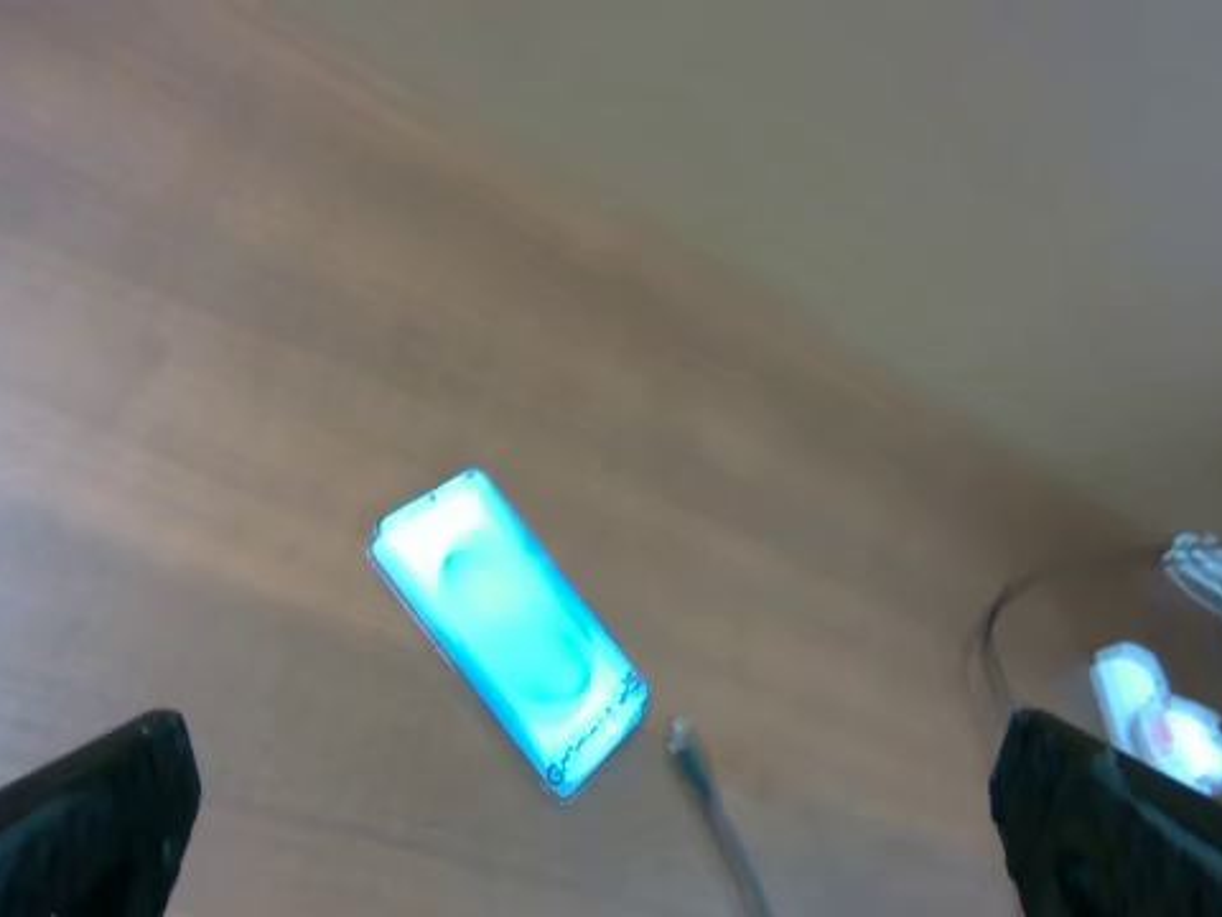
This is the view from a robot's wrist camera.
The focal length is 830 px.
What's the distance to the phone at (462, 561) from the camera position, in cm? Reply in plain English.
The phone at (462, 561) appears at a camera distance of 38.0 centimetres.
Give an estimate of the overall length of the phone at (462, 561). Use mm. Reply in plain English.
Measured along its longest side, the phone at (462, 561) is about 145 millimetres.
